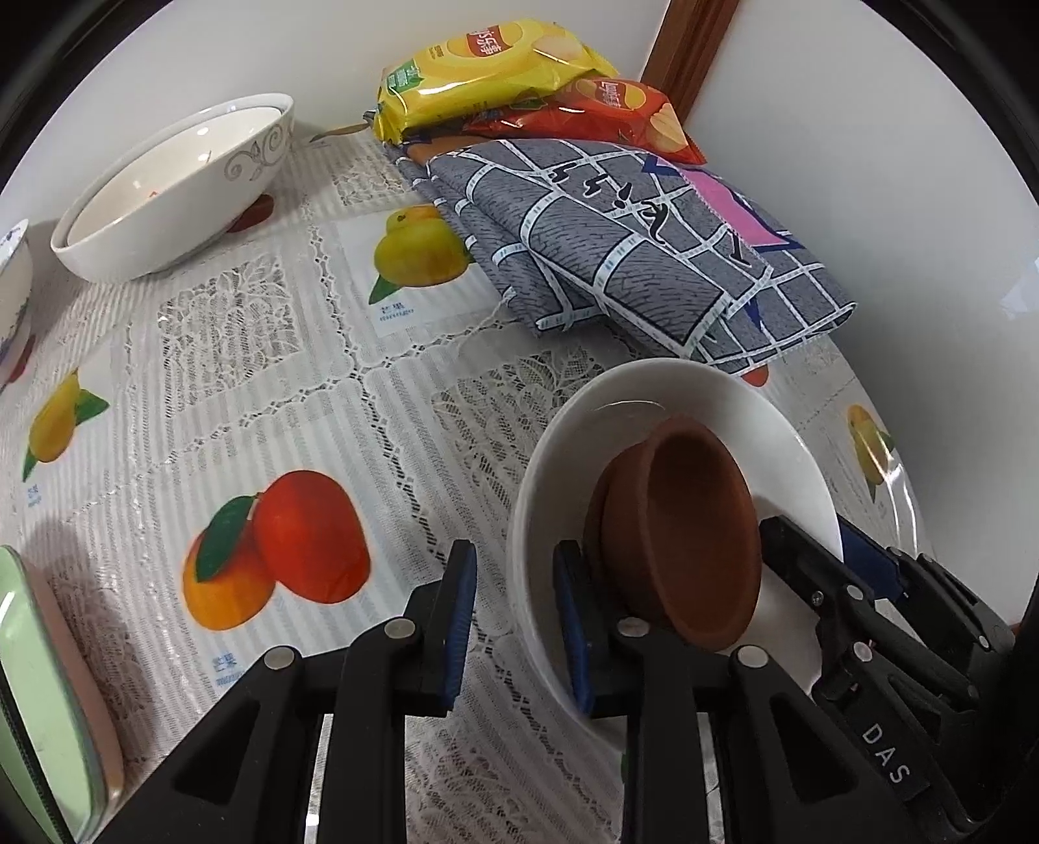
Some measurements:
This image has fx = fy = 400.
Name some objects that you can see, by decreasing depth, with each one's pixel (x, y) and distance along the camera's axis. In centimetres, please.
- gray checkered cloth: [569, 233]; 14.1 cm
- brown clay cup: [671, 524]; 12.1 cm

